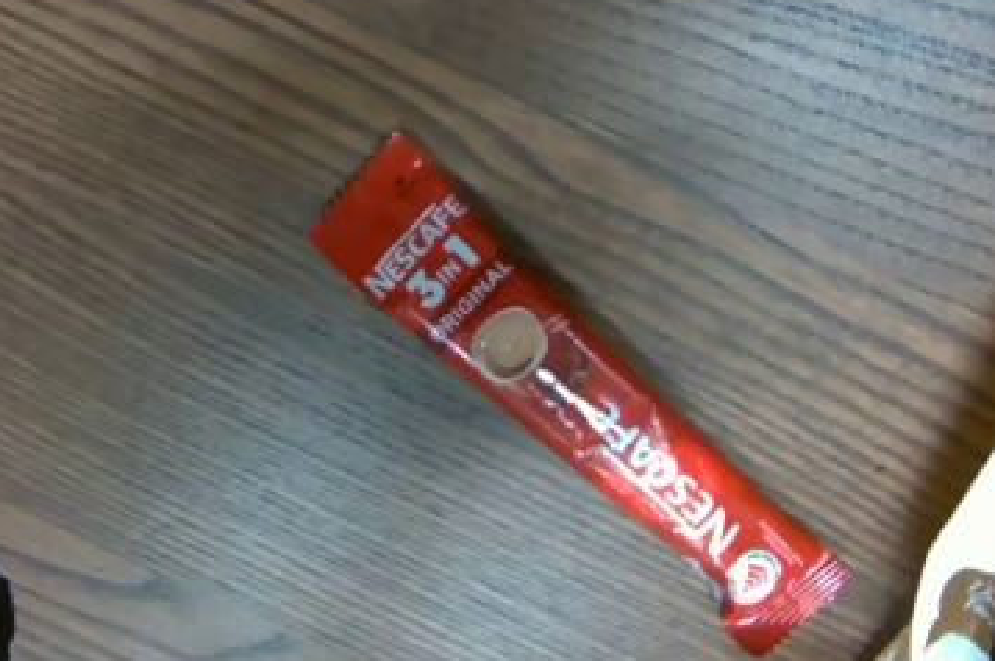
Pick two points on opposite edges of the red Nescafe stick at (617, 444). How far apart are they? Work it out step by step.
True size ~ 15.6 cm
Endpoints: (350, 181), (799, 624)
Apparent size = sqrt((799 - 350)**2 + (624 - 181)**2) = 631 px
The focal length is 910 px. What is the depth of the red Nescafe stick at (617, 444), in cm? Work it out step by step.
Distance = focal length * true size / apparent size = 910 * 15.6 / 631 = 22.5 cm
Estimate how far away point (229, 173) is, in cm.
21.7
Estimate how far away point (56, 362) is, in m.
0.235
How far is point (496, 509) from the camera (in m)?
0.236
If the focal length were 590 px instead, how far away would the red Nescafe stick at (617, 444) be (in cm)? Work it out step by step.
Distance = focal length * true size / apparent size = 590 * 15.6 / 631 = 14.6 cm
